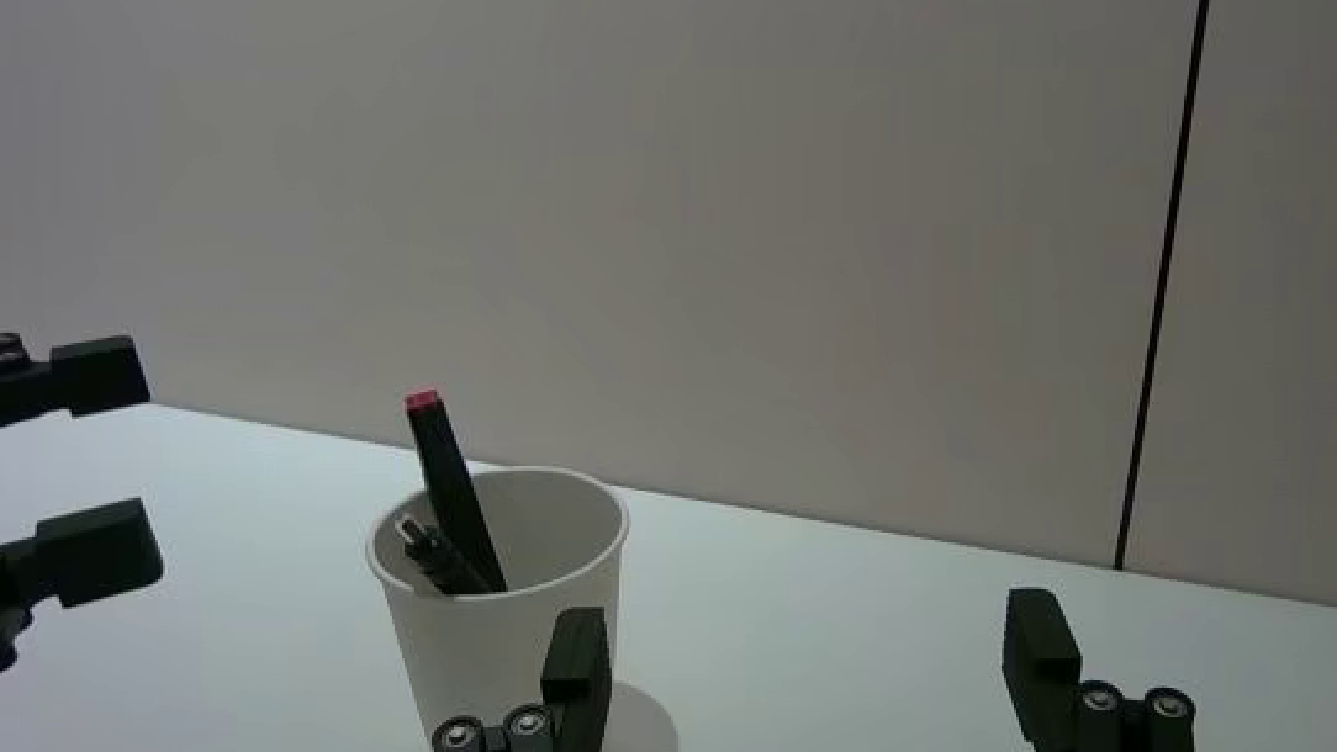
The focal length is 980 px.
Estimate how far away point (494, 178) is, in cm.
57.0
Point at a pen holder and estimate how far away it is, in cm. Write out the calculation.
Location: (474, 649)
Opposite edges: (395, 628), (620, 553)
Size in pixels = sqrt((620 - 395)^2 + (628 - 553)^2) = 237 px
Real size: about 7.6 cm
Distance from the camera = focal length * real size / size in pixels = 980 * 7.6 / 237 = 31.4 cm
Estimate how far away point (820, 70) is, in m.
0.496
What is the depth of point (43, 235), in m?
0.681
